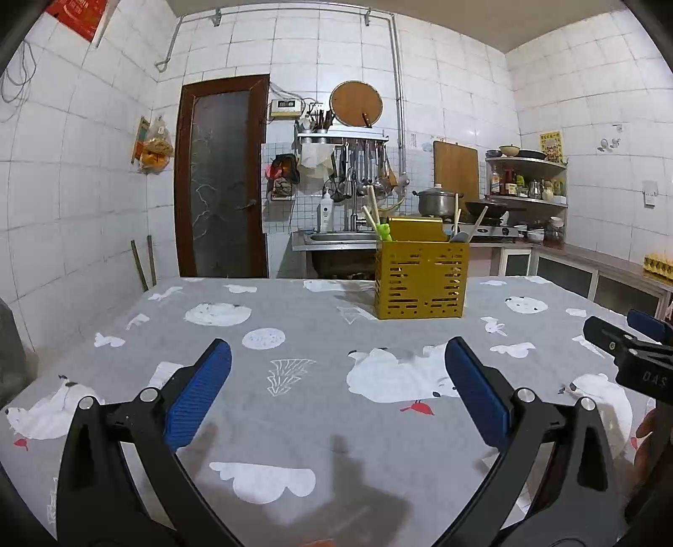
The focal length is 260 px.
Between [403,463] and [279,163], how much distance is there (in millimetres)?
1616

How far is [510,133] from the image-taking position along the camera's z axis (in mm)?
1778

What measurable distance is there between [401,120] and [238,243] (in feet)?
4.679

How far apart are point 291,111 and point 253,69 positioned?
48.2 cm

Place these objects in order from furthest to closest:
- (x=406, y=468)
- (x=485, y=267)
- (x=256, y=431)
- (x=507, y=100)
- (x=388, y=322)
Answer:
(x=507, y=100) → (x=485, y=267) → (x=388, y=322) → (x=256, y=431) → (x=406, y=468)

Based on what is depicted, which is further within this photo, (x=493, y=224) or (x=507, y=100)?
(x=507, y=100)

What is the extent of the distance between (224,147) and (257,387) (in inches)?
66.09

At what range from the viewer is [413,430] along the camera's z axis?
0.611 ft

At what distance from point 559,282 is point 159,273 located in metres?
2.696

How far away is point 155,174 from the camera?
140.1 centimetres

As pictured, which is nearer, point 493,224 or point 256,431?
point 256,431

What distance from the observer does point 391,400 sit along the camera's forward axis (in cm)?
22.8

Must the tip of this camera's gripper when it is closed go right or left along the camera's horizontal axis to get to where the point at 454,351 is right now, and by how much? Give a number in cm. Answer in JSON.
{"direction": "right", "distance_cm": 4.9}

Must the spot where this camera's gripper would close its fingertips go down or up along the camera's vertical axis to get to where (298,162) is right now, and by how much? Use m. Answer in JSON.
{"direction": "up", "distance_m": 0.657}

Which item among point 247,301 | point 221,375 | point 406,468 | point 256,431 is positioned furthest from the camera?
point 247,301

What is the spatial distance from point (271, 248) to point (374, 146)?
3.155ft

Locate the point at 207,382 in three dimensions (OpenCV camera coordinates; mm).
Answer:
(-49, 43, 83)

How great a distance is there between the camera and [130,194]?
3.996ft

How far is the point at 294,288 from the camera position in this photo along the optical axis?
54.6 cm

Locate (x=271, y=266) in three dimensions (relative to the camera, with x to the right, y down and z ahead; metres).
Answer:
(-0.431, -0.010, 1.697)

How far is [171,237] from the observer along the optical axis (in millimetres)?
1532

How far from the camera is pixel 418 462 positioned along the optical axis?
0.492ft

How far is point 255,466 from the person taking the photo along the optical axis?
0.482 ft

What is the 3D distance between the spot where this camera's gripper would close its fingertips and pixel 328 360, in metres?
0.187

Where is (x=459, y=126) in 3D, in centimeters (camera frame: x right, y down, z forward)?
(97.7, -113.0, 168.7)

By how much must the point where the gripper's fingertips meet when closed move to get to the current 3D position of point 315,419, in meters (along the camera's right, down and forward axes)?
(-0.019, 0.100, 0.072)

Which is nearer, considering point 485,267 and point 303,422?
point 303,422
